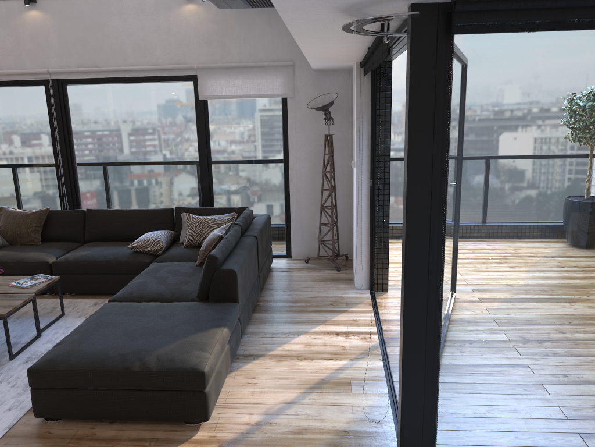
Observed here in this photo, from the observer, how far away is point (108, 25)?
17.9 feet

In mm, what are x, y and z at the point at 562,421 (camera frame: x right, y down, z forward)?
(1180, 845, 2292)

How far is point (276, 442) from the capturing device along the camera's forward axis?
268cm

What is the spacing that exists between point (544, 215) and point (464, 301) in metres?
0.48

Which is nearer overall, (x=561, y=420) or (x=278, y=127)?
(x=561, y=420)

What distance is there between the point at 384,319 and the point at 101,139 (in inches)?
148

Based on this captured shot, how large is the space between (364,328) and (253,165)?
99.0 inches

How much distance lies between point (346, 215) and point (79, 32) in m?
3.47

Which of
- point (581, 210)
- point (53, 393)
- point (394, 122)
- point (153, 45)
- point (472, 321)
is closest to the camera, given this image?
point (581, 210)

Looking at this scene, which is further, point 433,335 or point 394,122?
point 394,122

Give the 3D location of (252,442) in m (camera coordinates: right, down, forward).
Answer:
(-0.23, 1.10, 2.69)

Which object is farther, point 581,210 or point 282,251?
point 282,251

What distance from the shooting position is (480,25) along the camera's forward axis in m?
1.84

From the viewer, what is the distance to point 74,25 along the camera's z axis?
17.9 feet

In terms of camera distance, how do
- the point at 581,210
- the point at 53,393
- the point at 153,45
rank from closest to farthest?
the point at 581,210
the point at 53,393
the point at 153,45

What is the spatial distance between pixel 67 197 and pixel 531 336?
209 inches

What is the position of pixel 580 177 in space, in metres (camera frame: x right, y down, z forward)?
(1.12, -0.21, 2.04)

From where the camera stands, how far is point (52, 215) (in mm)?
5488

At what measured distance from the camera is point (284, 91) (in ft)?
17.9

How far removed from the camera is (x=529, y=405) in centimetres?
229

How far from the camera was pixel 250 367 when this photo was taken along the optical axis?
3.46m

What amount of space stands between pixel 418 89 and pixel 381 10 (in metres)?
0.36

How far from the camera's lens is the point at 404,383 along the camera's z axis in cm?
226
